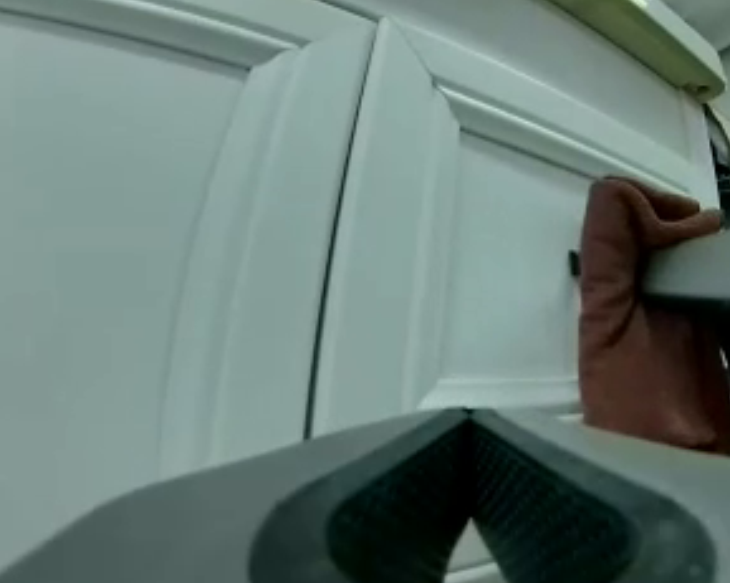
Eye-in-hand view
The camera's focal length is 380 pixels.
[INFO] point (397,455) depth value: 88 millimetres
[INFO] point (589,324) depth estimate: 165 millimetres
[INFO] 3D dist point (443,306) to point (589,324): 74 millimetres
[INFO] range to point (602,54): 221 millimetres
[INFO] point (443,306) distance from viewpoint: 168 millimetres
